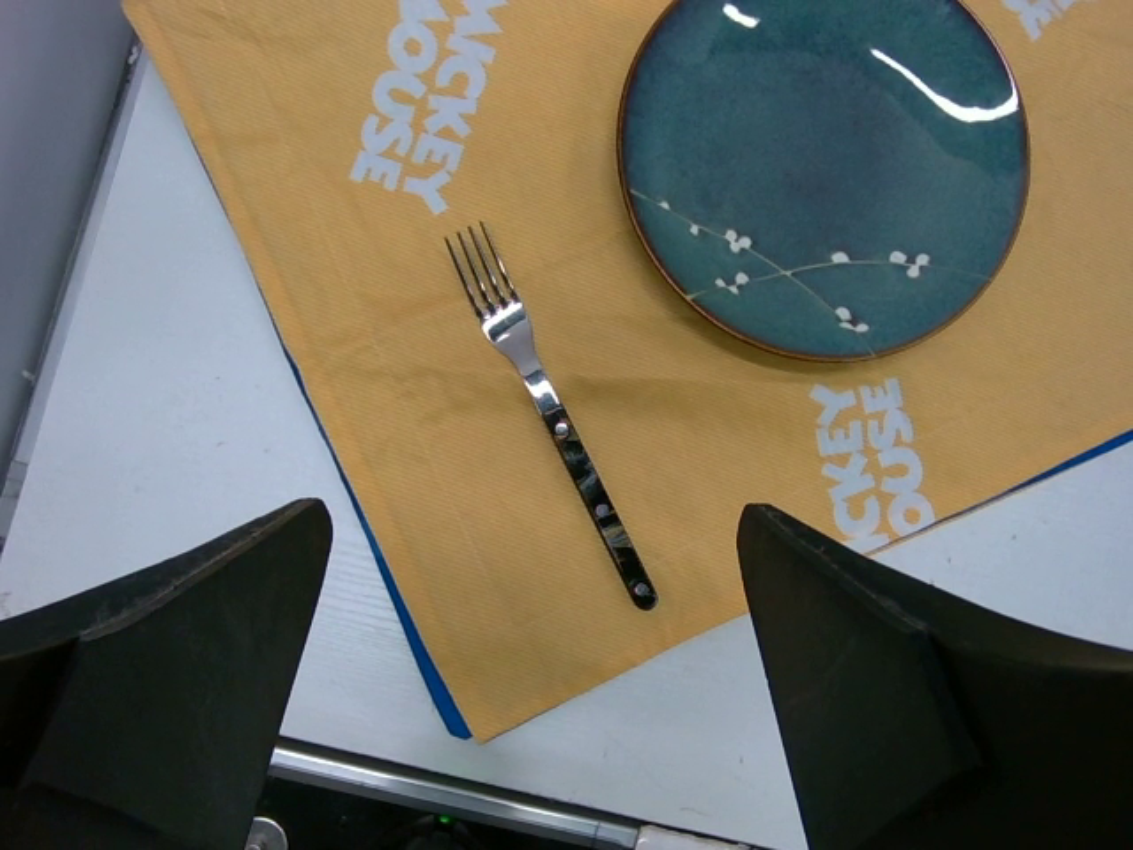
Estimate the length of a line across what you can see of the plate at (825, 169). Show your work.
True size: about 21.1 cm
Edge pixels: (622, 179), (1027, 179)
Apparent size = 1027 - 622 = 405 px
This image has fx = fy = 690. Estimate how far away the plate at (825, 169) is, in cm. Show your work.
Distance = focal length * true size / apparent size = 690 * 21.1 / 405 = 35.9 cm
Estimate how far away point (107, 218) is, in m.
0.350
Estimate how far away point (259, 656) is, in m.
0.115
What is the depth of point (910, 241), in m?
0.362
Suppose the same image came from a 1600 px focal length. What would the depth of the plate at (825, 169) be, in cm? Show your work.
Distance = focal length * true size / apparent size = 1600 * 21.1 / 405 = 83.4 cm
